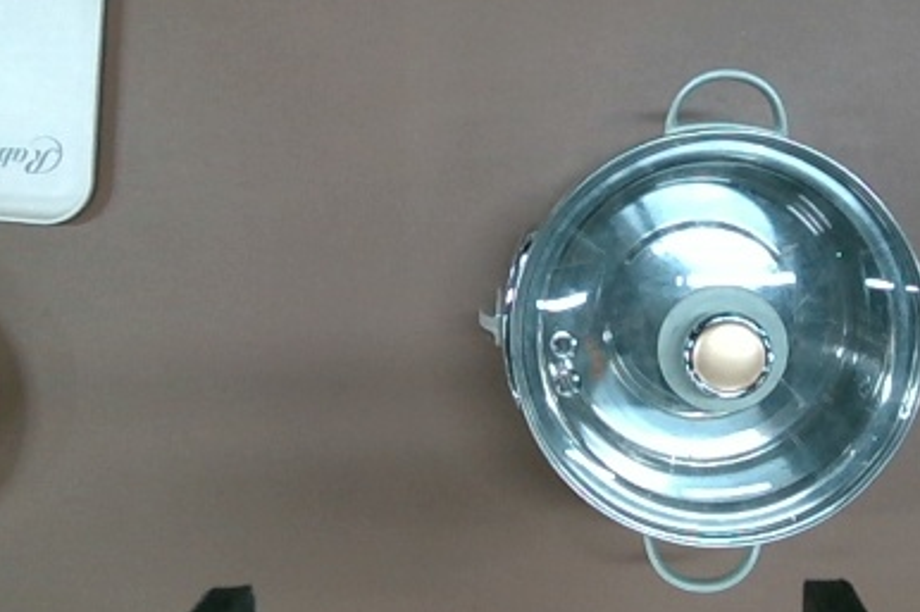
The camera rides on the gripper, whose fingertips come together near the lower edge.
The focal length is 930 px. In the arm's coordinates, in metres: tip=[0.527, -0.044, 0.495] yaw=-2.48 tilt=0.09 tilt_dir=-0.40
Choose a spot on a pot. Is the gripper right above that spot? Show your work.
Pot: at (711, 320)
Going straight down, the gripper lands at: (599, 327)
Gap right in the picture ~ 0.062 m
Gap up in the picture ~ 0.016 m
Picture right, in the arm's axes = (cos(yaw), sin(yaw)) = (cos(-2.48), sin(-2.48)) = (-0.789, -0.614)
Picture up, in the arm's axes = (-sin(yaw), cos(yaw)) = (0.614, -0.789)
Move = gap right * picture right + gap up * picture up = 0.062 * (-0.789, -0.614) + 0.016 * (0.614, -0.789) = (-0.039, -0.051) m
Target = tip + move = (0.527, -0.044) + (-0.039, -0.051) = (0.488, -0.095) m
Length of the move = sqrt((-0.039)**2 + (-0.051)**2) = 0.064 m
Lined up (within 0.02 m)? 0.064 >= 0.02, so no
